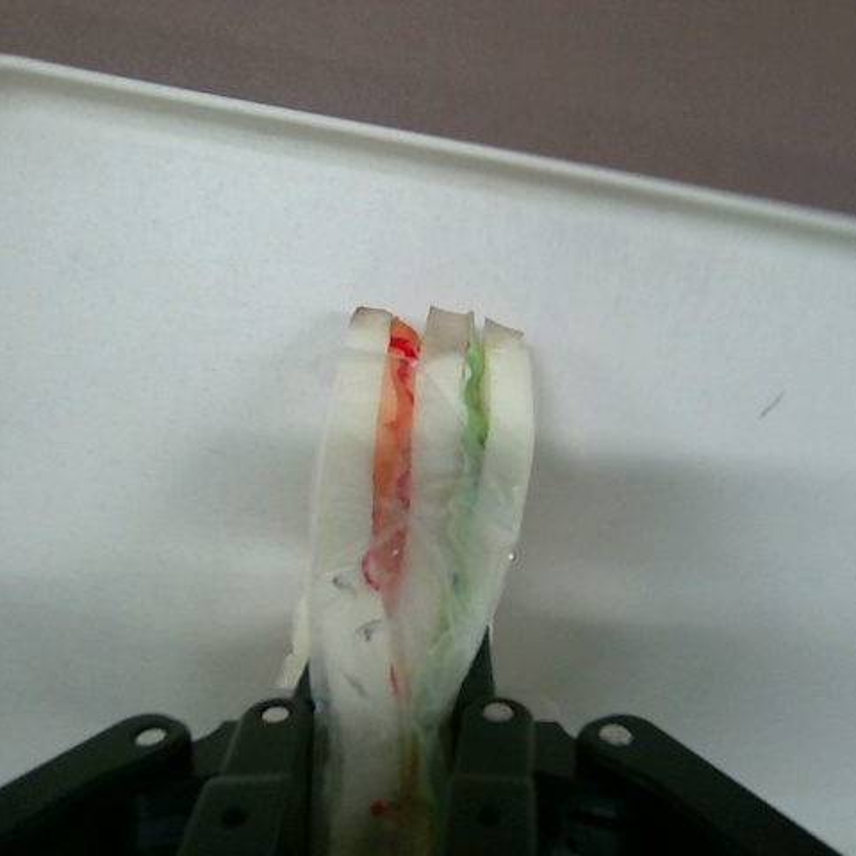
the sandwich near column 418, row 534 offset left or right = 0.004 m right
